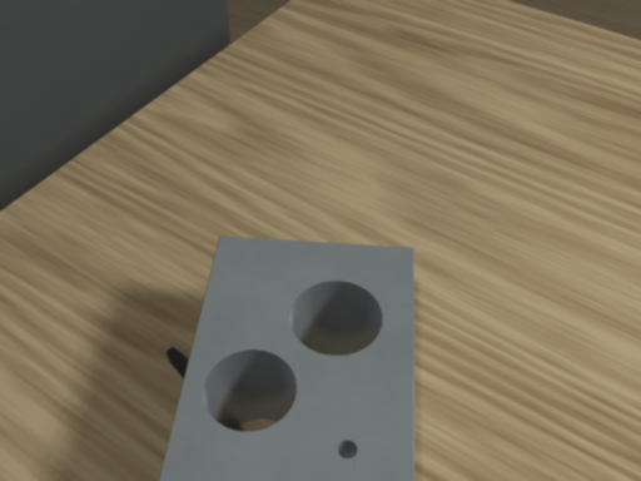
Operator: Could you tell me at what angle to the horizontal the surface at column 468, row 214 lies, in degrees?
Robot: about 0 degrees
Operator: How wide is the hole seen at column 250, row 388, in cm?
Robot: about 4.6 cm
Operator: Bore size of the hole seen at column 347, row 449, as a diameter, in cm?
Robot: about 0.9 cm
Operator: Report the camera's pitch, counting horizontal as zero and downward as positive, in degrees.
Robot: about 47 degrees
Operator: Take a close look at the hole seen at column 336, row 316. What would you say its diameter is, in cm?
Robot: about 4.9 cm
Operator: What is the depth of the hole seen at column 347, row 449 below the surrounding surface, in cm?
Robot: about 1.6 cm
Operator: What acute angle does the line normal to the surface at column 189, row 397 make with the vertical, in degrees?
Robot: about 0 degrees
